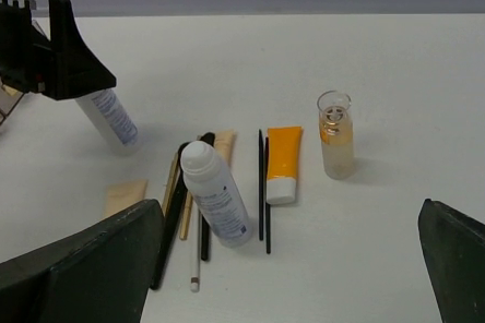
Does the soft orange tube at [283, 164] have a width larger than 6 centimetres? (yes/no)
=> No.
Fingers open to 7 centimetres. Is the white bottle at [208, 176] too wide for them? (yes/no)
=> No.
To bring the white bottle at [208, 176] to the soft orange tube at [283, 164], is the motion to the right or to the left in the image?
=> right
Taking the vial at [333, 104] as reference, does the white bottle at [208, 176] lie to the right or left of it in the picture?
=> left
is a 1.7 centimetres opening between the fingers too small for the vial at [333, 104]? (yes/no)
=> Yes.
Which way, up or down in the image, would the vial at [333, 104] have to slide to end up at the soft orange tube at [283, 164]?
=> down
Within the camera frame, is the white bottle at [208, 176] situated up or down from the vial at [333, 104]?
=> down
